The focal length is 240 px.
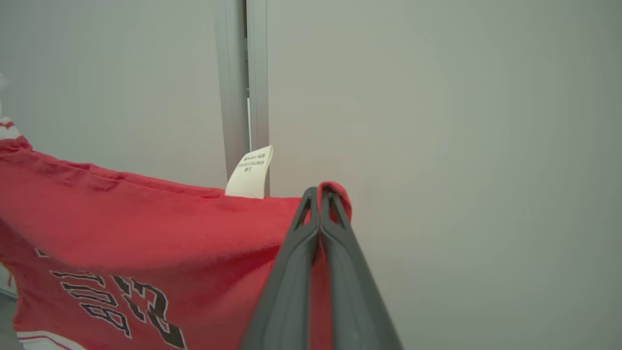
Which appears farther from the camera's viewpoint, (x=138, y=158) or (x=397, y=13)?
(x=138, y=158)

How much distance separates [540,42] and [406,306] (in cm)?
40.5

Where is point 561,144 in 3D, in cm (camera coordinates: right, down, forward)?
(31.3, -4.0, 29.1)

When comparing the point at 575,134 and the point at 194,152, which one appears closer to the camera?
the point at 575,134

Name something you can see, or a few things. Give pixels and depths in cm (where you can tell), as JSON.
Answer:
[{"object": "rail", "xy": [243, 87], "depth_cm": 36.1}, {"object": "white care label", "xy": [250, 172]}, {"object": "garment", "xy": [146, 228]}]

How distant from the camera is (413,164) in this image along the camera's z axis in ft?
1.089

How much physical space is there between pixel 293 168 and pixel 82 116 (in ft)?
1.389

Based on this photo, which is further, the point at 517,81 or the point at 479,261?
the point at 479,261

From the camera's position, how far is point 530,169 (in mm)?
305

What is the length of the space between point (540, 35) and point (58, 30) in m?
0.748

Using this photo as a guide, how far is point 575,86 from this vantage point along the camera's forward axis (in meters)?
0.273

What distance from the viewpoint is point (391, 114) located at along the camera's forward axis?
0.323m

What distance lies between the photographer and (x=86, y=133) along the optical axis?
0.445 metres

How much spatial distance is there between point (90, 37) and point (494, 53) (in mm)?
624

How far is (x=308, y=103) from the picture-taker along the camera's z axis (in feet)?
1.123

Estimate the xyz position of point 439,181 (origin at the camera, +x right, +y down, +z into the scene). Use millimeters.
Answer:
(176, 8, 330)

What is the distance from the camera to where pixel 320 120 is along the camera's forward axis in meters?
0.344

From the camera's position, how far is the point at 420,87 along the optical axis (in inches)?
12.15
